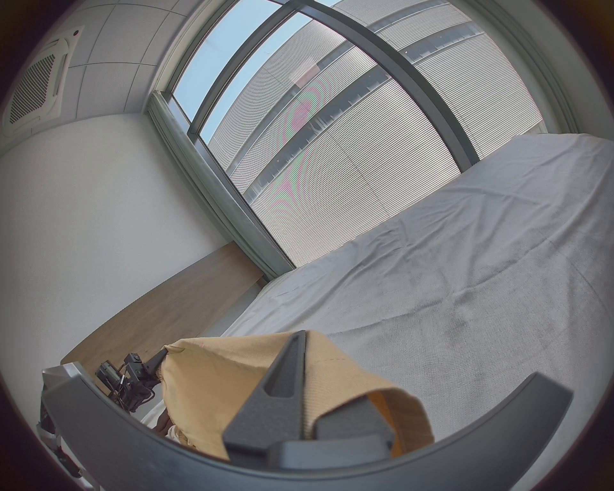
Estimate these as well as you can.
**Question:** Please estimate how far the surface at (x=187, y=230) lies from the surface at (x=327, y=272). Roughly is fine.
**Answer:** 1120 millimeters.

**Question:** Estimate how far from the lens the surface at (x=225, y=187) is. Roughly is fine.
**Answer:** 1240 millimeters.

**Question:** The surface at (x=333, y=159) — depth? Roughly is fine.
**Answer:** 927 millimeters.

